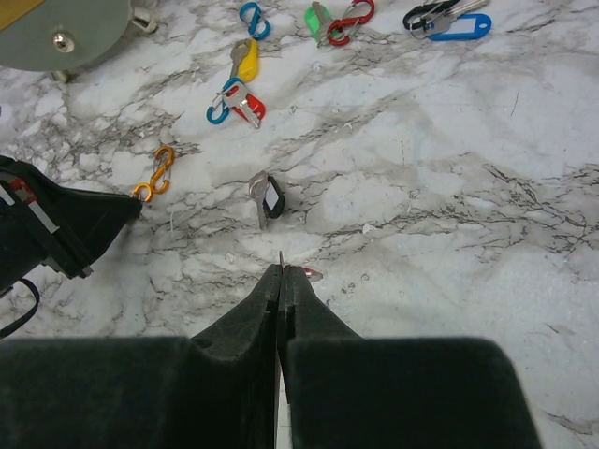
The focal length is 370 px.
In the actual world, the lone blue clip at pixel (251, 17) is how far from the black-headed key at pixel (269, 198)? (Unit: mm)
~211 millimeters
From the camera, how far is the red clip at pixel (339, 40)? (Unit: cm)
~32.5 centimeters
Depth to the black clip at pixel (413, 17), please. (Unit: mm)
~304 millimeters
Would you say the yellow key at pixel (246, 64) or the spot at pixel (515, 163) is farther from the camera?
The yellow key at pixel (246, 64)
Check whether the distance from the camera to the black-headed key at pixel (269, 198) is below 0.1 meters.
Nope
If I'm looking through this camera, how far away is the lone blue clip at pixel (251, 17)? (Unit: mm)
~383 millimeters
